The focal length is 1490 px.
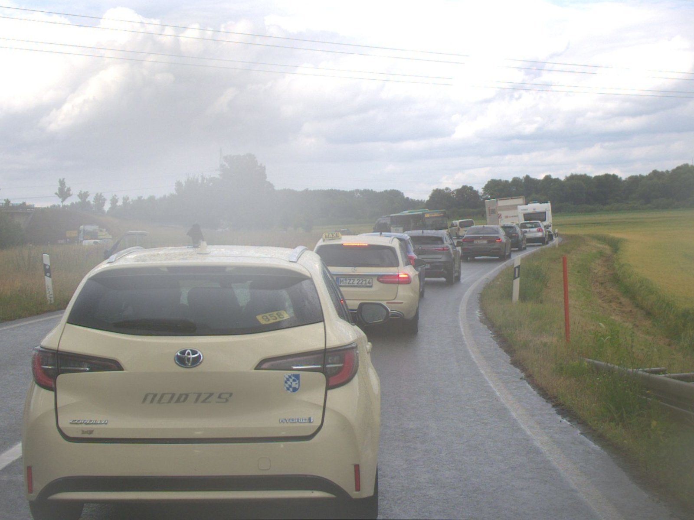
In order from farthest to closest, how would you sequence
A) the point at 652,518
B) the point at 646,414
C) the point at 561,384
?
1. the point at 561,384
2. the point at 646,414
3. the point at 652,518

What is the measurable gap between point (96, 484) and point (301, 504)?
2.98ft

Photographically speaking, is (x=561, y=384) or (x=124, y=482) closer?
(x=124, y=482)

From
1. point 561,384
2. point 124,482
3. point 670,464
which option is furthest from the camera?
point 561,384

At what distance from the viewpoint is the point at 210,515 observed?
6473 mm

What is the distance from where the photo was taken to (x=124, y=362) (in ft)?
21.4

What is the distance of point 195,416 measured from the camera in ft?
21.4

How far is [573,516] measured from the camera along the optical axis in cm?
808

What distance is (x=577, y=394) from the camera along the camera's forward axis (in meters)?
13.3

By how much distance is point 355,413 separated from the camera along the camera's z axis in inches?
260

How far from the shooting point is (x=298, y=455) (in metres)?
6.51

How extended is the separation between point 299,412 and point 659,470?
349cm

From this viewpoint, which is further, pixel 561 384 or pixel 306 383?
pixel 561 384

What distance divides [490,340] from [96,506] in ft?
48.1

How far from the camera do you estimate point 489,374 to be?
1605 cm

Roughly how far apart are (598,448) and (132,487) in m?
4.79

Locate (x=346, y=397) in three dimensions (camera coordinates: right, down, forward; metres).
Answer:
(0.00, 0.62, 6.73)

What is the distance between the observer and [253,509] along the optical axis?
652 centimetres

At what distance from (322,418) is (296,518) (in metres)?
0.47

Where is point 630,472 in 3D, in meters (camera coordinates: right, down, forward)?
(1.98, 1.48, 10.39)

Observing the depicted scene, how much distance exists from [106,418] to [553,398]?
777 cm

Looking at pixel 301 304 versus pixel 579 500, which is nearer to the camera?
pixel 301 304

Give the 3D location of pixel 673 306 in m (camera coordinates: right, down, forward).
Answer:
(7.67, 1.09, 34.93)
